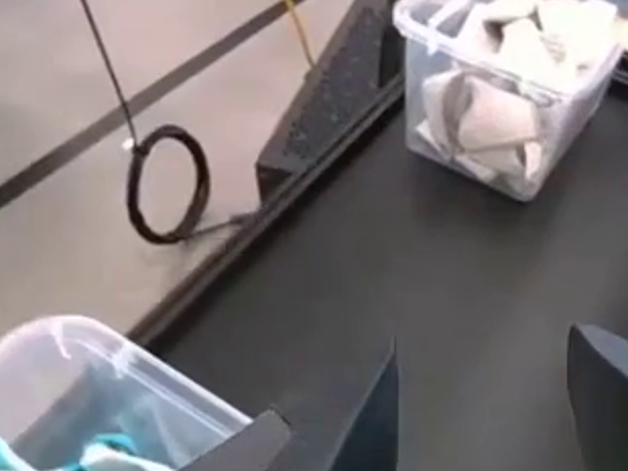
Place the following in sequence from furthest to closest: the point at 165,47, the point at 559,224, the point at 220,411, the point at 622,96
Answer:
the point at 165,47
the point at 622,96
the point at 559,224
the point at 220,411

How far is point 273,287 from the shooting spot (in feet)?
1.843

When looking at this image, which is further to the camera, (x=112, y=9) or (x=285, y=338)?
(x=112, y=9)

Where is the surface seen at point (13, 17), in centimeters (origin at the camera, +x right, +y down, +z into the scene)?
(-103.4, -76.5, 252.7)

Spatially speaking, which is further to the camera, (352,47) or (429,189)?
(352,47)

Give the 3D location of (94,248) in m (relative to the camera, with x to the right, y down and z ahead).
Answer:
(-0.521, 0.034, 1.710)

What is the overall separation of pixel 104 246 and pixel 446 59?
129.6cm

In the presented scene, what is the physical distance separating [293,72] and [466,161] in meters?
1.810

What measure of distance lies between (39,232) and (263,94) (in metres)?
0.859

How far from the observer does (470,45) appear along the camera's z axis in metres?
0.564

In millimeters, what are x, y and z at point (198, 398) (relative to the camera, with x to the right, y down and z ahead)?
(-54, 79, 329)

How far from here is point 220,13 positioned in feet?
8.703

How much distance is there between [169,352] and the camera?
20.55 inches

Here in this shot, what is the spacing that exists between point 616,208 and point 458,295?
0.203 m

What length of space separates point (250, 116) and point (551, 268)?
1.710 meters

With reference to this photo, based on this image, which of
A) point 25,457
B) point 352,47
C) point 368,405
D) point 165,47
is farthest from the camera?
point 165,47

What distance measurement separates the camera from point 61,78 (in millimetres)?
2260

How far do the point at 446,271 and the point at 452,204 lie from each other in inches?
3.33

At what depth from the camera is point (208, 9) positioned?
266.5cm

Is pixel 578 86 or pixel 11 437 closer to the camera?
pixel 11 437

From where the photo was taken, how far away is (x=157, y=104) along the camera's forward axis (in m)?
2.224

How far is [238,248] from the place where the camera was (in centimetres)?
57.7

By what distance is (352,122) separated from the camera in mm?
695
